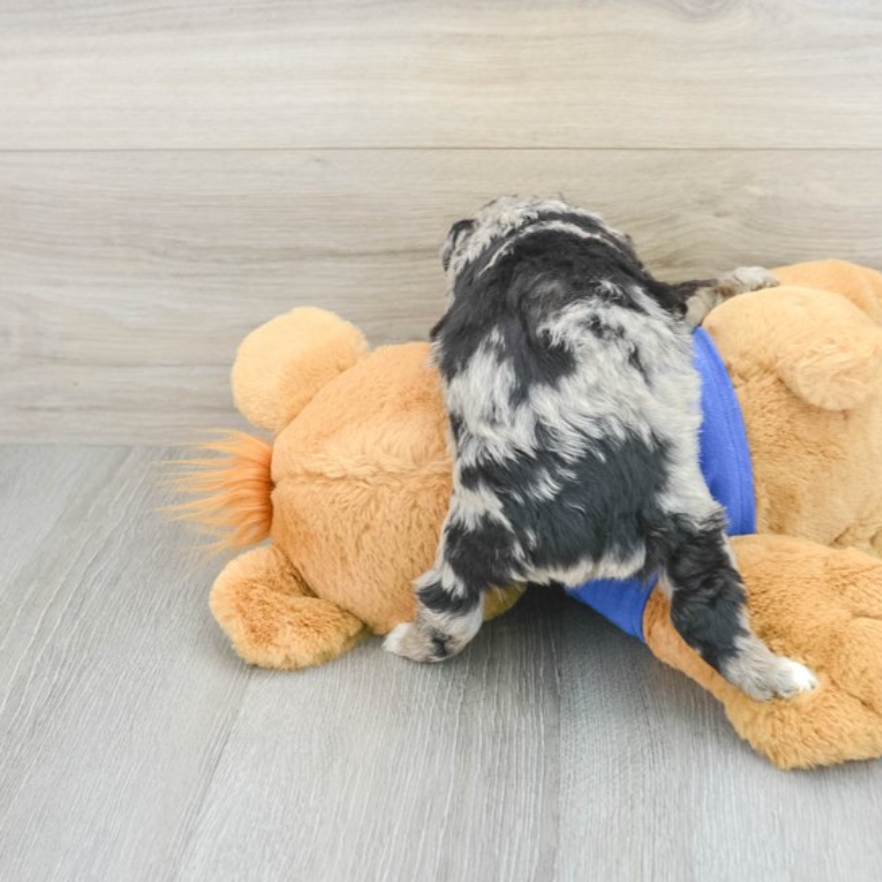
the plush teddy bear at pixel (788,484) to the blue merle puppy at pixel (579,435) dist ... 15 cm
